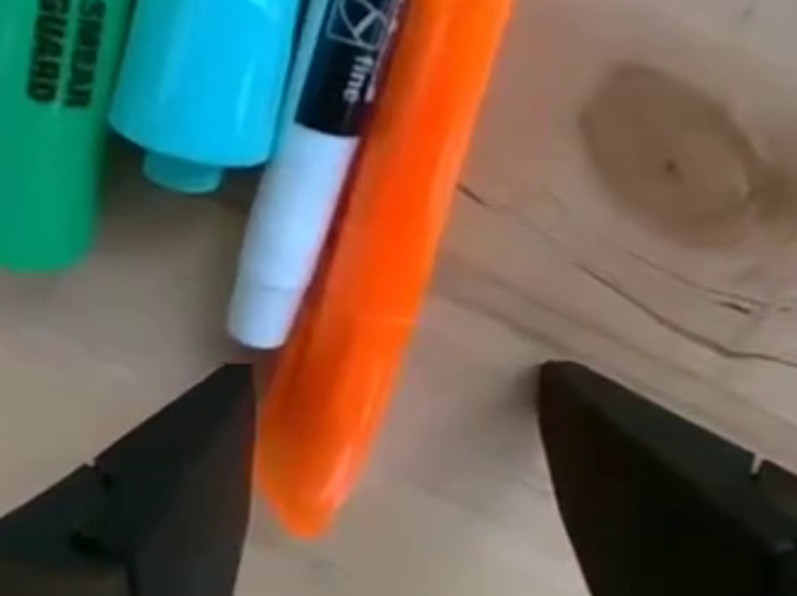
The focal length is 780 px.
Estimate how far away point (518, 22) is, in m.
0.091
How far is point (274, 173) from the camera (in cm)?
8.9
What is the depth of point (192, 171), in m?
0.086
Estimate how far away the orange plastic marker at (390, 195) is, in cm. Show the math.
Actual span ~ 1.2 cm
Edge pixels: (353, 183), (446, 215)
Apparent span = sqrt((446 - 353)**2 + (215 - 183)**2) = 98 px
Distance from the camera = focal length * actual span / apparent span = 780 * 1.2 / 98 = 9.6 cm
